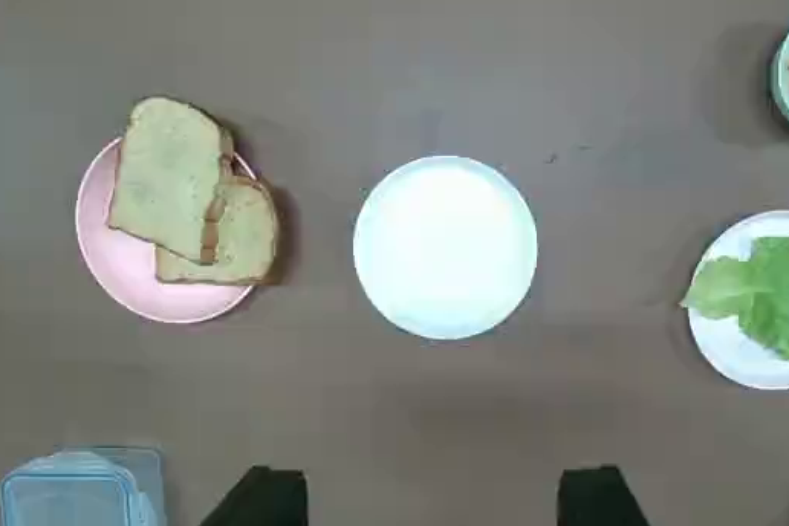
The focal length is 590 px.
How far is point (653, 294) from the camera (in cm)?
61.5
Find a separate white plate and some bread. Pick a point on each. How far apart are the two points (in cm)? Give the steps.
Separate white plate: at (444, 233), depth ≈ 59.2 cm
Bread: at (175, 152), depth ≈ 55.4 cm
Difference in the image plane ≈ 26.2 cm
Depth difference = 59.2 − 55.4 = 3.8 cm
Total distance = √(difference in the image plane² + depth difference²) = √(26.2² + 3.8²) = 26.5 cm
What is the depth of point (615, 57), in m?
0.583
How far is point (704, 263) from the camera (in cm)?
59.3
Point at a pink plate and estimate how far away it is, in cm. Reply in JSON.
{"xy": [118, 259], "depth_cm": 60.9}
